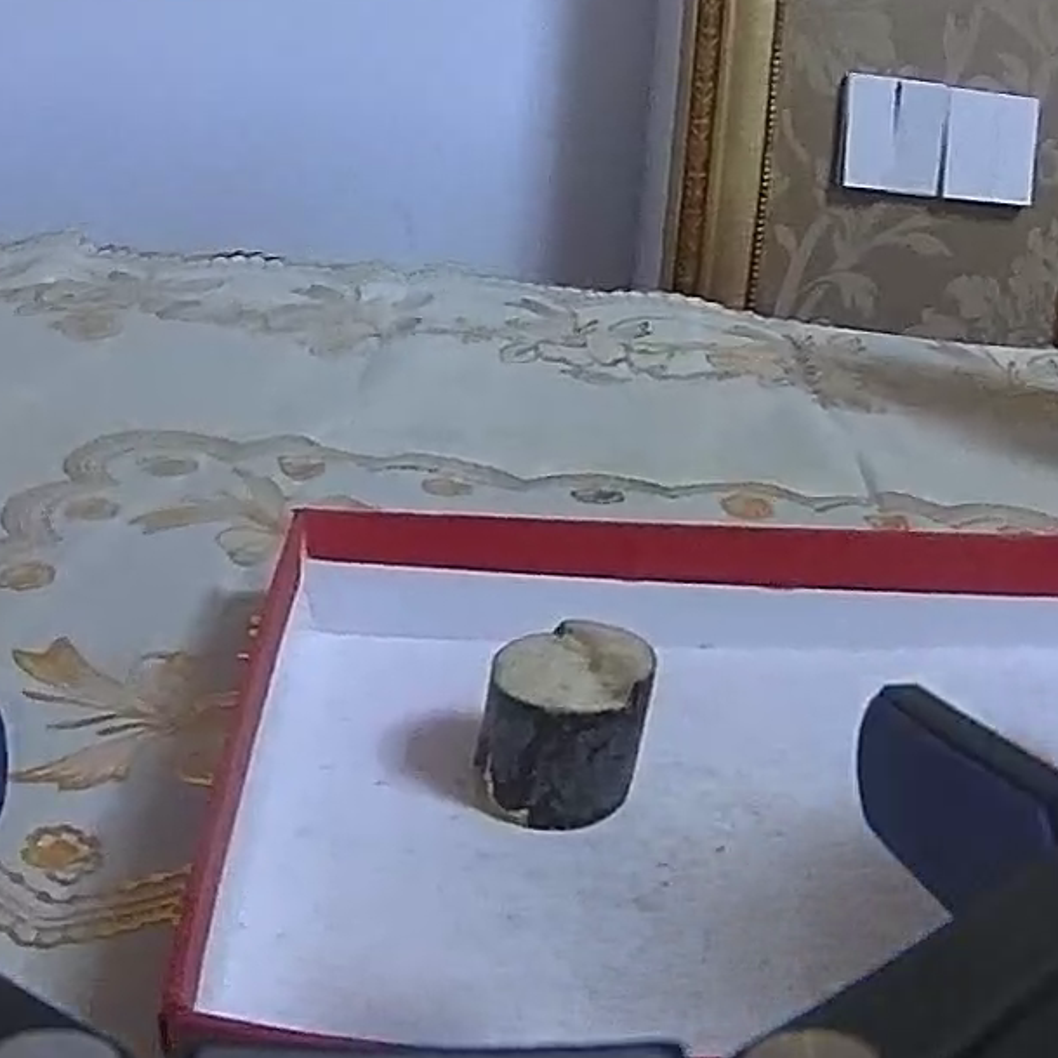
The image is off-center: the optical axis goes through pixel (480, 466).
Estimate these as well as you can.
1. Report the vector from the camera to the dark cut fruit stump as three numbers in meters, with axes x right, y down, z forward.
(0.026, 0.071, 0.253)
